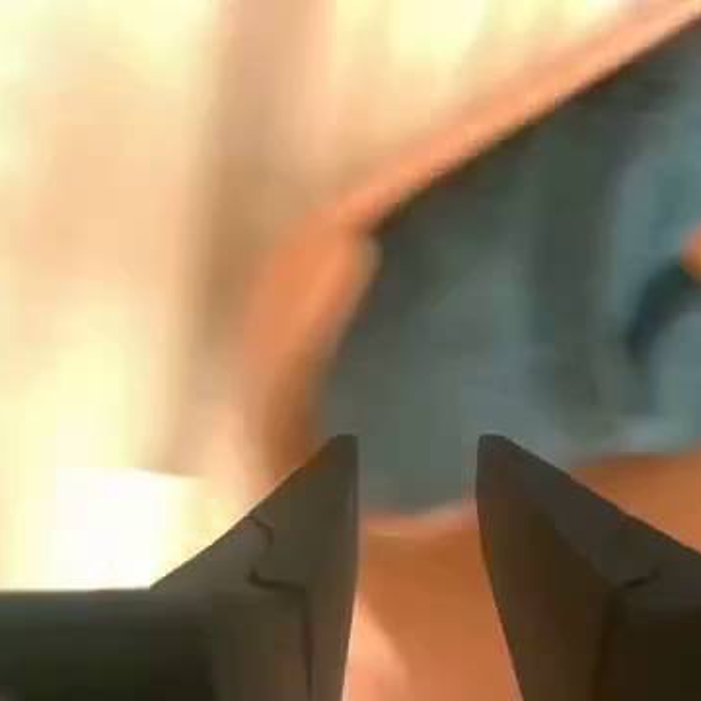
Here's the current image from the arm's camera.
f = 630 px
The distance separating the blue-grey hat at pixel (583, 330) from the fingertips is 12 centimetres.
